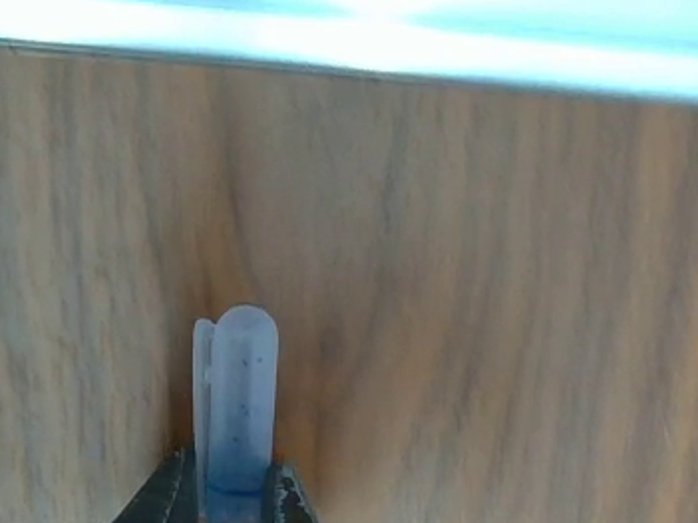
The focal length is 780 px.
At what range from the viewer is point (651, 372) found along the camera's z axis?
15.7cm

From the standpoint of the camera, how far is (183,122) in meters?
0.139

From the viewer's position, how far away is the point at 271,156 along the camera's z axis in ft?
0.465

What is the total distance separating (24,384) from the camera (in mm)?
138

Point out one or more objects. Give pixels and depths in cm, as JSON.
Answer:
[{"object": "translucent blue pen cap", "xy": [237, 408], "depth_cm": 13.6}]

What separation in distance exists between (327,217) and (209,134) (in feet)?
0.085

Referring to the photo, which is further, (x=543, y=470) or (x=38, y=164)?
(x=543, y=470)

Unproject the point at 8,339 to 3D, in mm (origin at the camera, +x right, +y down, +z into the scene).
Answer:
(-63, 14, 137)

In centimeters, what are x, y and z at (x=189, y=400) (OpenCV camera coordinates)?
(-3.0, 2.6, 14.3)

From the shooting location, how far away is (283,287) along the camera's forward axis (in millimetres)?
144

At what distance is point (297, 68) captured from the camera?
14.3 cm

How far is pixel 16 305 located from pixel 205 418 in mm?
40

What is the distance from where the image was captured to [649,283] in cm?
15.5

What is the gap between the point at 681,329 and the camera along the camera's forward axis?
157 millimetres

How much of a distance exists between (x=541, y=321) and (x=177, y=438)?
73mm
